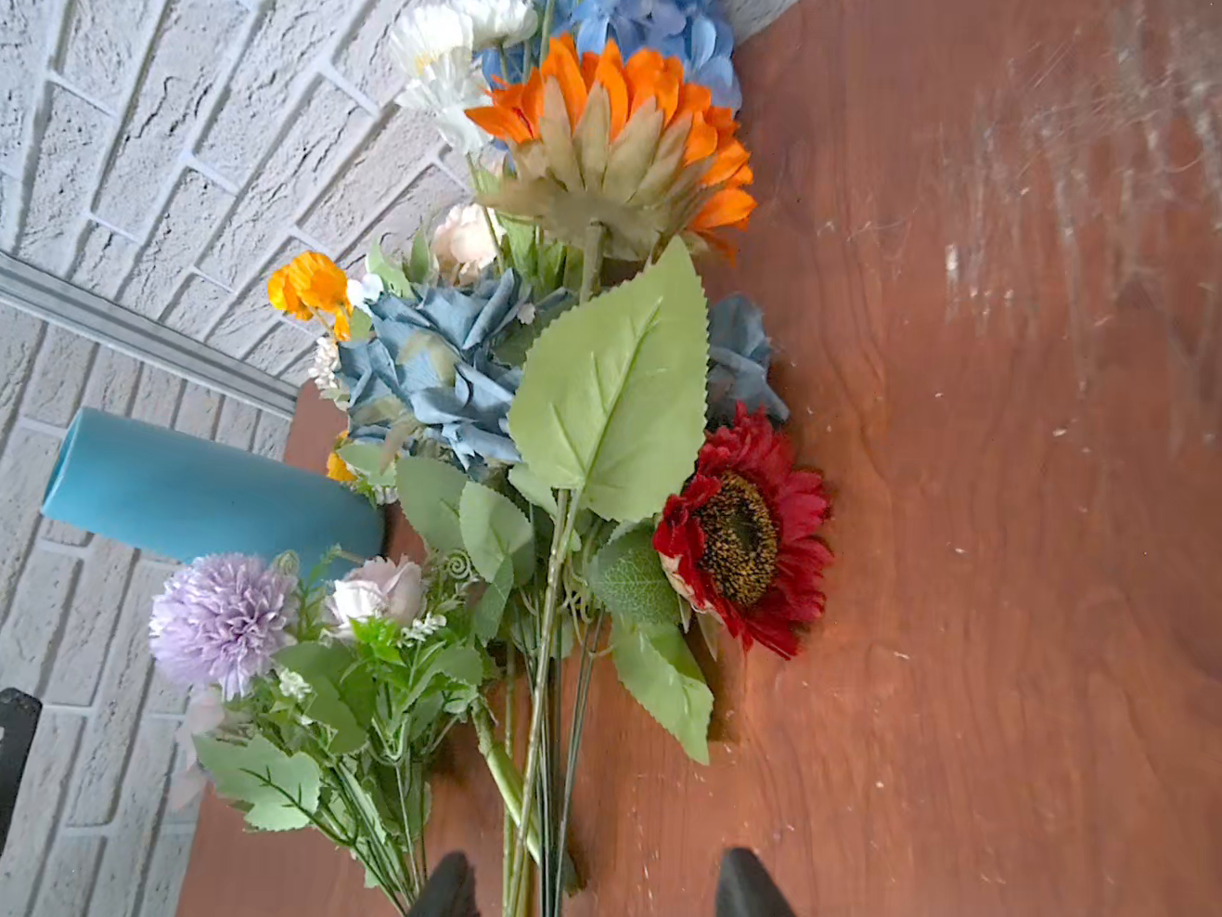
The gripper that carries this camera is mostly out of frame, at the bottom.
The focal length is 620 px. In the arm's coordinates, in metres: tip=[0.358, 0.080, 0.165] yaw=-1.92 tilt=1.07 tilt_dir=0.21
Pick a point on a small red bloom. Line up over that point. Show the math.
Small red bloom: pixel (745, 555)
Going straight down, the gripper lands at: (942, 845)
Gap right in the image ≈ -0.044 m
Gap up in the image ≈ 0.094 m
Image right, in the arm's axes = (cos(yaw), sin(yaw)) = (cos(-1.92), sin(-1.92)) = (-0.342, -0.940)
Image up, in the arm's axes = (-sin(yaw), cos(yaw)) = (0.940, -0.342)
Move = gap right · image right + gap up · image up = -0.044 · (-0.342, -0.940) + 0.094 · (0.940, -0.342) = (0.103, 0.009) m
New position = tip + move = (0.358, 0.080) + (0.103, 0.009) = (0.461, 0.089) m
Length of the move = √(0.103² + 0.009²) = 0.103 m
Lined up before moving (within 0.02 m)? 0.103 ≥ 0.02, so no
